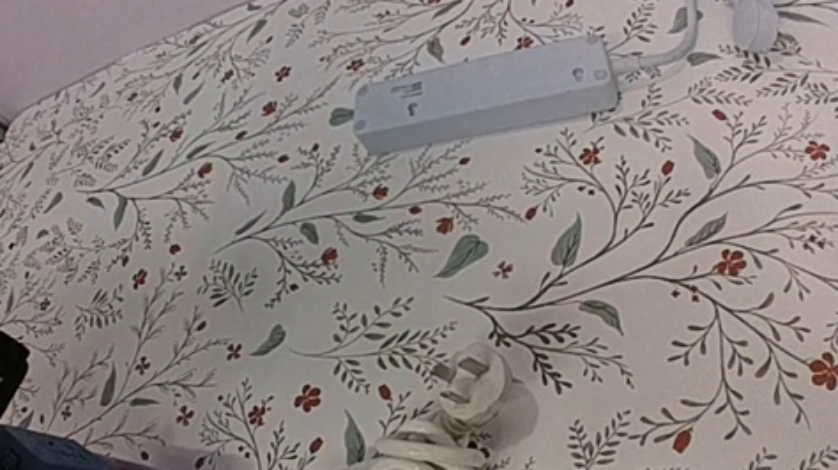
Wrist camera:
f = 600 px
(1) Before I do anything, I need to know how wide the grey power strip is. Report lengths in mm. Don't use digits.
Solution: forty-eight millimetres
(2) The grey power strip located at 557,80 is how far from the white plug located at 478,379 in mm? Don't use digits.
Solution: one hundred eighty-eight millimetres
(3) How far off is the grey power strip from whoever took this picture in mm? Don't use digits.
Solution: three hundred thirty-eight millimetres
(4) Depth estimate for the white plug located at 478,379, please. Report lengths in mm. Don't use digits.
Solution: two hundred fifty-four millimetres
